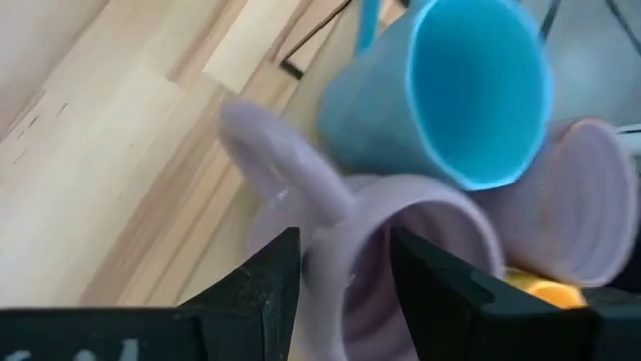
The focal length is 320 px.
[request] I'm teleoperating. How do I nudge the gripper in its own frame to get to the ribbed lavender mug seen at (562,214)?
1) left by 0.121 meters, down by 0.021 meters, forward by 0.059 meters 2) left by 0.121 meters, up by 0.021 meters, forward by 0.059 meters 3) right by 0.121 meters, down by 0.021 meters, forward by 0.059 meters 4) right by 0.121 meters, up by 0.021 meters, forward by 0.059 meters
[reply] 3
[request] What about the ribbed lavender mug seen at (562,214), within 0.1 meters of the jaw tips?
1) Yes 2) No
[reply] 2
